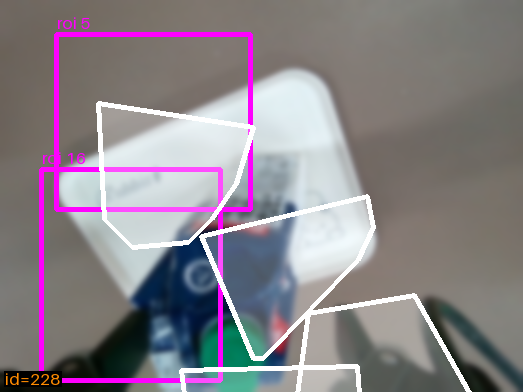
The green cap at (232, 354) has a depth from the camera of 12 cm.
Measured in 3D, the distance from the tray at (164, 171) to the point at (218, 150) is 6 cm.
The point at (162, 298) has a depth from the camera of 15 cm.
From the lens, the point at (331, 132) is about 30 cm away.
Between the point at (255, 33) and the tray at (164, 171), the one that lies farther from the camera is the tray at (164, 171).
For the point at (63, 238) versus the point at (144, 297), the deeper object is the point at (63, 238).
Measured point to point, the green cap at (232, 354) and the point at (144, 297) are 5 cm apart.
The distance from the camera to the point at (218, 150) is 32 cm.
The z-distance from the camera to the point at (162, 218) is 36 cm.
